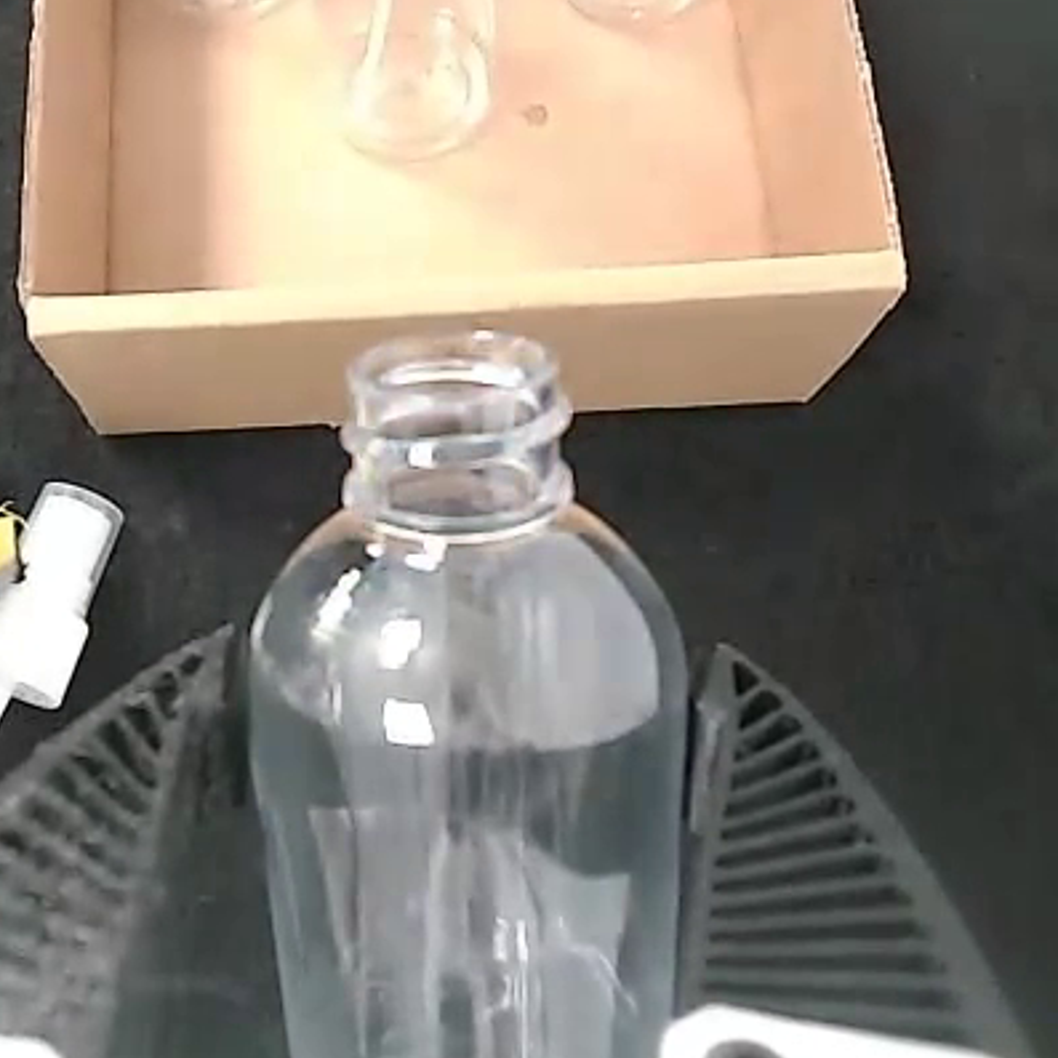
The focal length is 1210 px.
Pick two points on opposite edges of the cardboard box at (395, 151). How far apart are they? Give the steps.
Physical span: about 16.4 cm
Opposite edges: (27, 151), (880, 151)
Apparent span = 880 - 27 = 853 px
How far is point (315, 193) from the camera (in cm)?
29.2
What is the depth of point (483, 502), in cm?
11.2
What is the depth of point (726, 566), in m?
0.253
